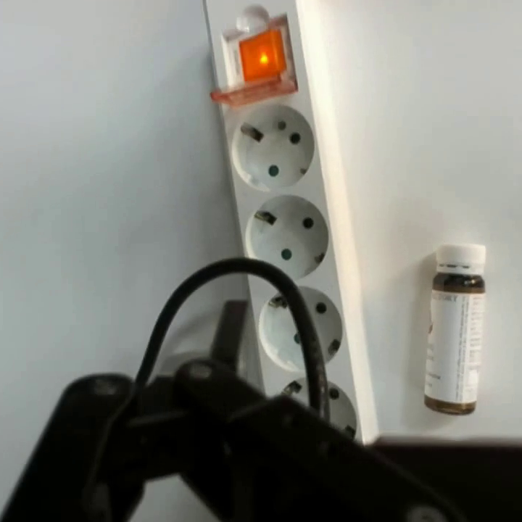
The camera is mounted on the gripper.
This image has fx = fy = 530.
Do you know how wide the small bottle is? Answer: 2.5 cm
How long would the small bottle be if I held it up to a ruler? Answer: 7.9 cm
From where this photo was taken, how far away is the small bottle? Answer: 24.6 cm
